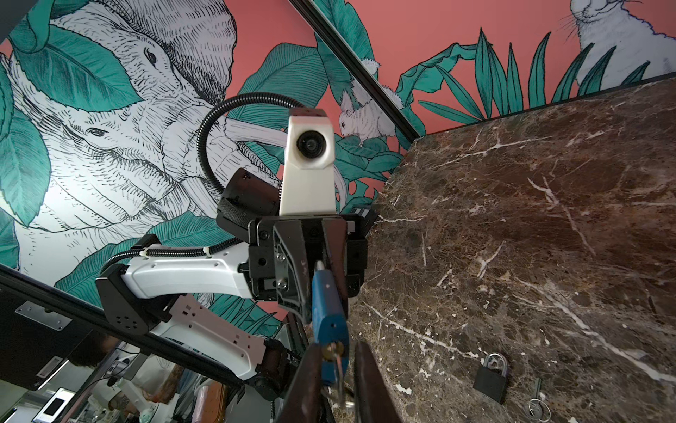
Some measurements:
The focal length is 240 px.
Report the longest visible dimension of the black padlock seen at 489,381.
~51 millimetres
